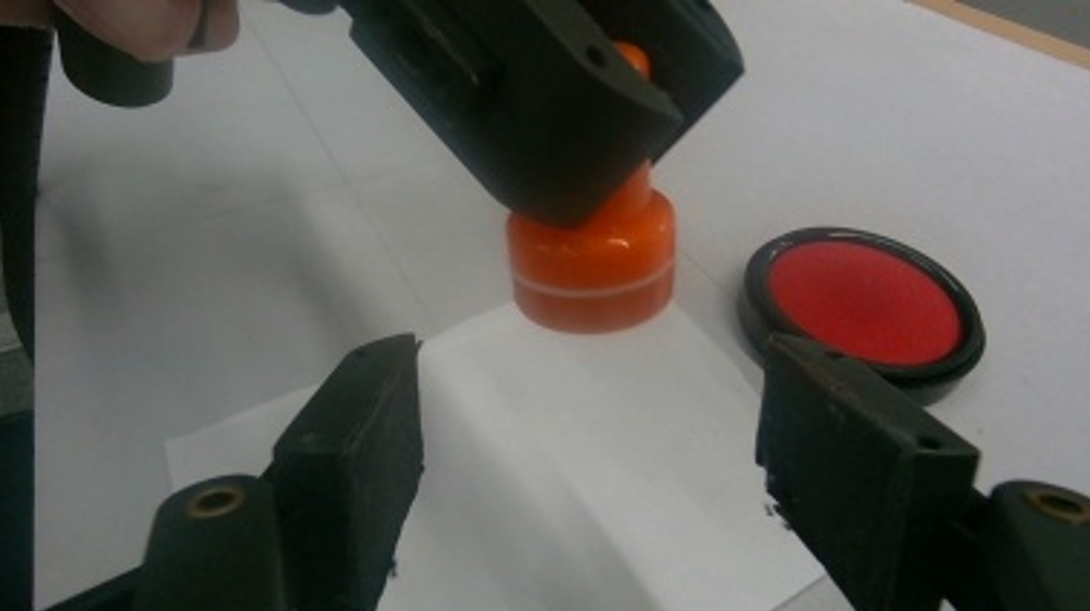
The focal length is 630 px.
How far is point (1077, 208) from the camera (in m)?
0.24
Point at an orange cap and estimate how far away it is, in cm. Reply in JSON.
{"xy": [592, 272], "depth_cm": 8.5}
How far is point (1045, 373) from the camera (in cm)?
18.5
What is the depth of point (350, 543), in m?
0.07
